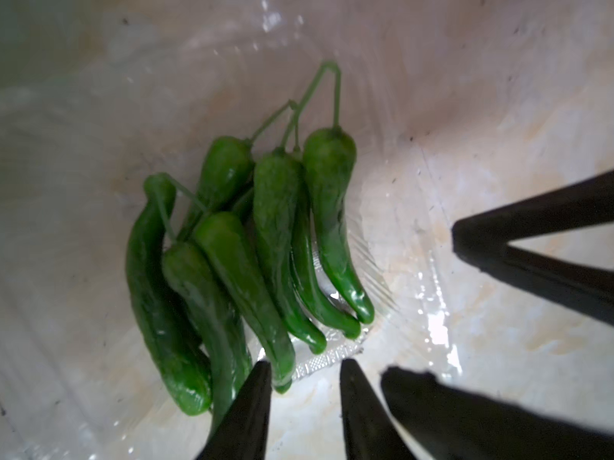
For the spot at (309, 215) and the spot at (160, 445), which is farther from the camera?
The spot at (160, 445)
Tell which is farther away: the spot at (483, 60) or the spot at (61, 230).
The spot at (483, 60)
Quick one: depth of the spot at (194, 236), in inches? A rough figure will do.
Roughly 4 in
